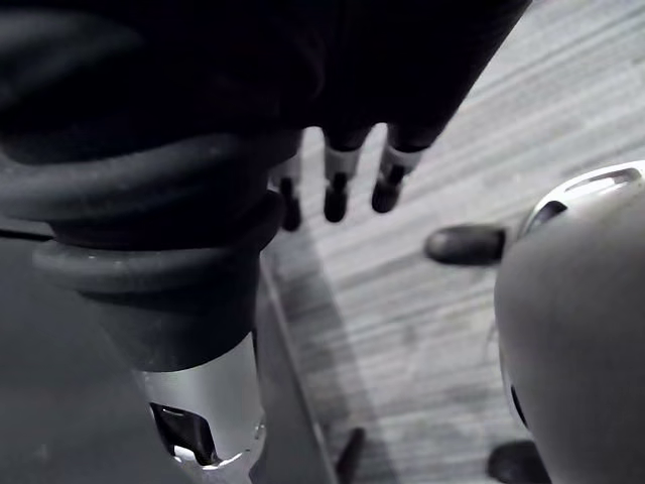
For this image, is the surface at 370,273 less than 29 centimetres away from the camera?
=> no
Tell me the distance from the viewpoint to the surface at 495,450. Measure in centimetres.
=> 51.7 centimetres
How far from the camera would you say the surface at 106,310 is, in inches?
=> 2.4 inches
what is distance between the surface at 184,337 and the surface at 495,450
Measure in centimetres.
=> 65.0 centimetres
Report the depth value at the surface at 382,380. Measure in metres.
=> 0.581 metres
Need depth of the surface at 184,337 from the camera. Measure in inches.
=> 2.6 inches
